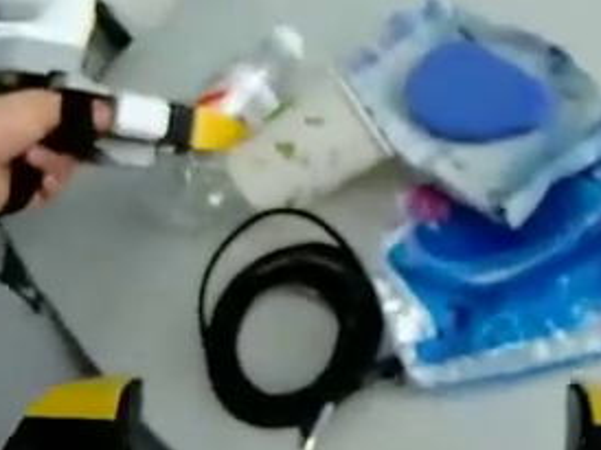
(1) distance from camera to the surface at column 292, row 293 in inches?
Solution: approx. 10.3 in
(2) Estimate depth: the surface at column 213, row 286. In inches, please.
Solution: approx. 11.6 in
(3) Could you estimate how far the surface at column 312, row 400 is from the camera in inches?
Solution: approx. 8.1 in
